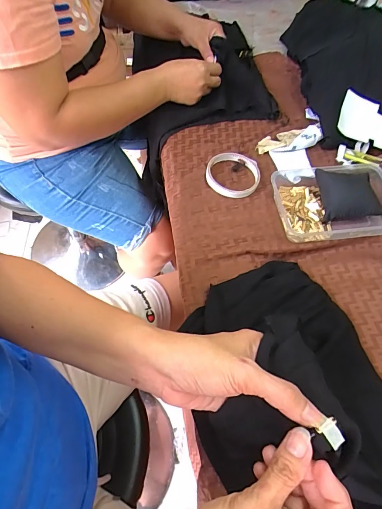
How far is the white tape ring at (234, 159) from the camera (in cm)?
52.0
